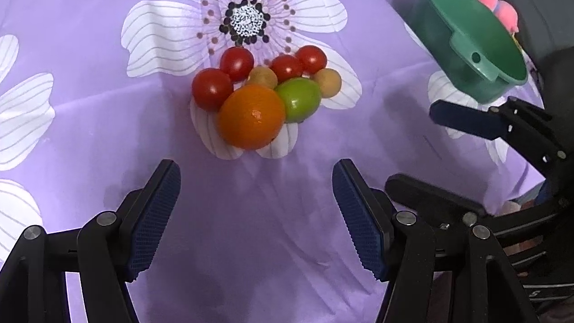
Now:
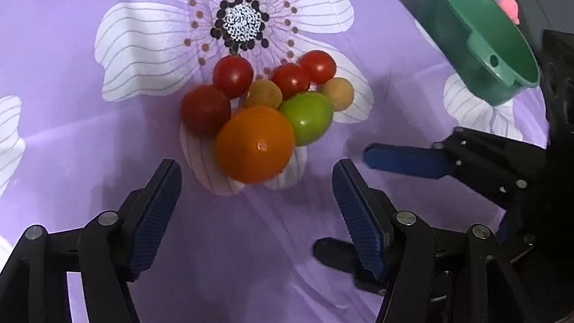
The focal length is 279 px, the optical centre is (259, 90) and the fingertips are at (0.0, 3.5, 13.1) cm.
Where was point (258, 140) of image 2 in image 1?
[252, 111]
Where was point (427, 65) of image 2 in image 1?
[413, 62]
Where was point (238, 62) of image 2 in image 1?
[242, 52]
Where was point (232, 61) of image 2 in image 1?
[236, 51]
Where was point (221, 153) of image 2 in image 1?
[223, 124]
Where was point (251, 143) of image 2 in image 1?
[247, 114]
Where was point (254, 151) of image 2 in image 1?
[249, 121]
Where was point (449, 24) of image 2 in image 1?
[436, 26]
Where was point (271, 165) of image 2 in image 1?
[264, 134]
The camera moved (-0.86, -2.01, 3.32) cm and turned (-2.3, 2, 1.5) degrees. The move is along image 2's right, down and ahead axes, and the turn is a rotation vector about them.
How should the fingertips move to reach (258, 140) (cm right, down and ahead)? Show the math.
Match in image 1: (252, 111)
Lens distortion: small
Without the rotation = (252, 111) rotated by (2.3, -2, -1.5) degrees = (243, 100)
Parallax in y = 100 - 140 = -40 px
Pixels from centre = 100 - 90 = 10 px
Depth = (focal length · move down - pixels from centre · move ahead) / parallax = (279 · (-2.01) - 10 · 3.32) / (-40) = (-560.79 - 33.2) / (-40) = -593.99 / (-40) = 14.8 cm
Right of the camera = (x - centre x) · depth / focal length = (258 - 259) · 14.8 / 279 = -0.1 cm
Down from the camera = (y - centre y) · depth / focal length = (140 - 90) · 14.8 / 279 = 2.7 cm
From the fingertips = (right, down, depth) - fingertips = (-0.1, 2.7, 14.8) - (0.0, 3.5, 13.1) = (-0.1, -0.8, 1.7) cm
Between the fingers? no
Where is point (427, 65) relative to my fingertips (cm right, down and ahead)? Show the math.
Match in image 1: (413, 62)
Lens distortion: too large to triangulate
Depth by eye ≈ 23.3 cm
Right of the camera ≈ 16.1 cm
Down from the camera ≈ -2.5 cm
From the fingertips = (right, down, depth) - fingertips = (16.1, -2.5, 23.3) - (0.0, 3.5, 13.1) = (16.1, -6.0, 10.2) cm
Between the fingers? no
